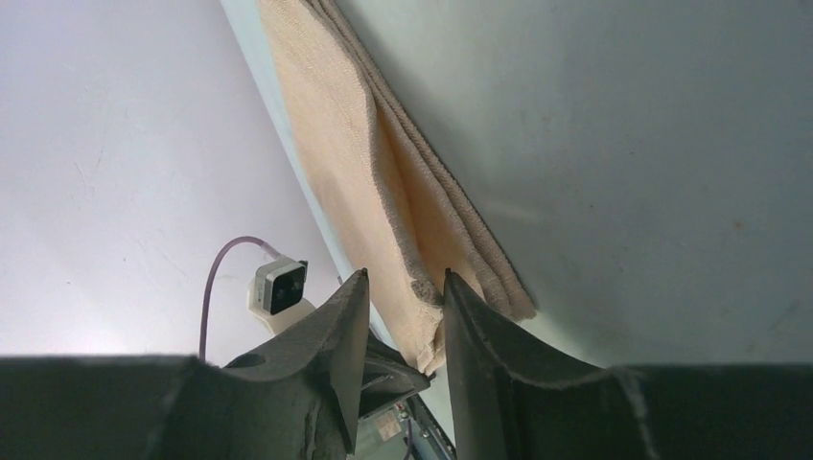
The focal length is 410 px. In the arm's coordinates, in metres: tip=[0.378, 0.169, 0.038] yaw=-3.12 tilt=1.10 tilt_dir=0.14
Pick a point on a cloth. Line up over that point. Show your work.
Cloth: at (399, 210)
Spot straight below the gripper: (417, 271)
Offset right in the picture ≈ -0.025 m
Offset up in the picture ≈ 0.004 m
Picture right, in the arm's axes = (cos(yaw), sin(yaw)) = (cos(-3.12), sin(-3.12)) = (-1.000, -0.022)
Picture up, in the arm's axes = (-sin(yaw), cos(yaw)) = (0.022, -1.000)
Move = offset right × picture right + offset up × picture up = -0.025 × (-1.000, -0.022) + 0.004 × (0.022, -1.000) = (0.025, -0.003) m
Goal = tip + move = (0.378, 0.169) + (0.025, -0.003) = (0.403, 0.166) m
Distance to move = √(0.025² + (-0.003)²) = 0.025 m
Lined up to begin with (within 0.02 m)? 0.025 ≥ 0.02, so no
